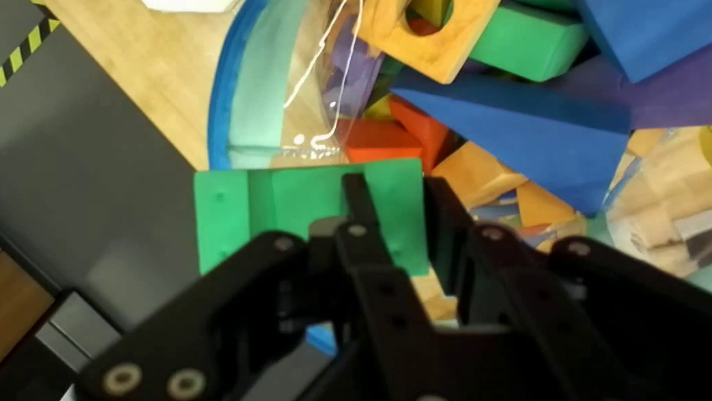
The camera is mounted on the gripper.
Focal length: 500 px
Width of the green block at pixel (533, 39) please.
4.2 cm
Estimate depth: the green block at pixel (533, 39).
31.3 cm
